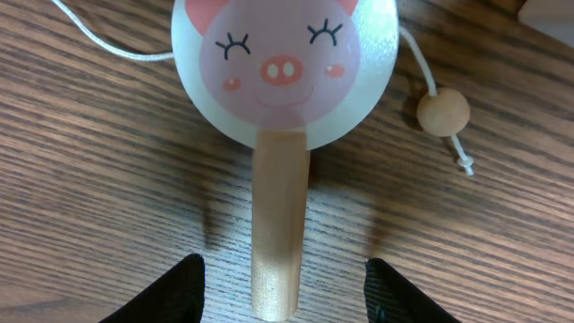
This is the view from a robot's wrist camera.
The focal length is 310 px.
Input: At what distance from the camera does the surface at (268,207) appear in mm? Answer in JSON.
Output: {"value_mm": 79}
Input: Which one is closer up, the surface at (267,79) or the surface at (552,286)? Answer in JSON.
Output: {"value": "surface at (267,79)"}
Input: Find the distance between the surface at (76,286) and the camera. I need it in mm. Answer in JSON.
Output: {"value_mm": 115}
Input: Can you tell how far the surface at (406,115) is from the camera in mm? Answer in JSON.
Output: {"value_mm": 81}
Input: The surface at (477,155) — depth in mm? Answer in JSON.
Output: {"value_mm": 85}
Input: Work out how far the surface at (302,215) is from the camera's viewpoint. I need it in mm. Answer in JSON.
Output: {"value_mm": 82}
